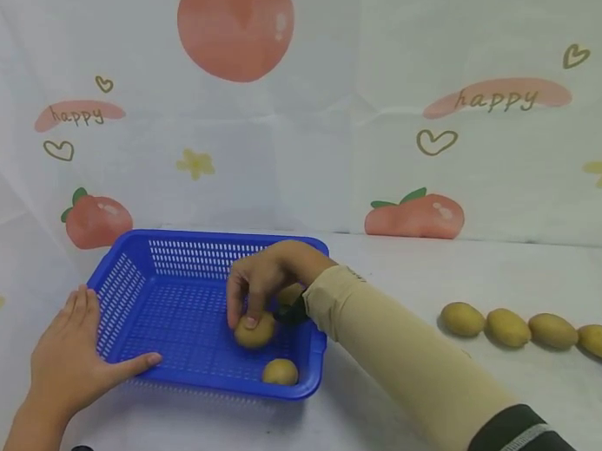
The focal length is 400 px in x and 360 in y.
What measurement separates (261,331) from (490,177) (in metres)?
0.42

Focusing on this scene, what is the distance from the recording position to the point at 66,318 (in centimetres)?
49.5

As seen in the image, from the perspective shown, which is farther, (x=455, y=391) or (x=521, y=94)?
(x=521, y=94)

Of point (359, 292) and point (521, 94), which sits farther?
point (521, 94)

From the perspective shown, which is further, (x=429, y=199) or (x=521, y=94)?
(x=429, y=199)

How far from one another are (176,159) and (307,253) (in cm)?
31.9

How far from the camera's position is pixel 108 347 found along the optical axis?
577 mm

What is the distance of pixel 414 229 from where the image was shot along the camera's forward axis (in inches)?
29.68

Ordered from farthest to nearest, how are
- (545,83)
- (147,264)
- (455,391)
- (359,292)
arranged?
(147,264) → (545,83) → (359,292) → (455,391)

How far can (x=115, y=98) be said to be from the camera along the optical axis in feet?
1.94

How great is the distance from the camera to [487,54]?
512mm

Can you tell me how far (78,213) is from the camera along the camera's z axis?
0.72m

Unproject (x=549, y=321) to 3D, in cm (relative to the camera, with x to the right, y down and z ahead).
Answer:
(31.0, 13.4, 59.3)

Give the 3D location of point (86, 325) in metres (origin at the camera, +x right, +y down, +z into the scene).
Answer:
(-0.272, 0.143, 0.484)

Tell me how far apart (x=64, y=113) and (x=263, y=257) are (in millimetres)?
421

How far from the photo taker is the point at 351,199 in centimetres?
71.4

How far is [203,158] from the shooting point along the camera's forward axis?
672 mm

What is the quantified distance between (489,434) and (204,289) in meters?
0.46

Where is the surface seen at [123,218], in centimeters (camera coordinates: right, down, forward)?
(-35.5, -1.4, 76.8)

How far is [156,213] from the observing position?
787 mm

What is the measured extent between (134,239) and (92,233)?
0.20 meters

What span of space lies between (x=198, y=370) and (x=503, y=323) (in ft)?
1.36

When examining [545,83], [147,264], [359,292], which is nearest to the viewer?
[359,292]
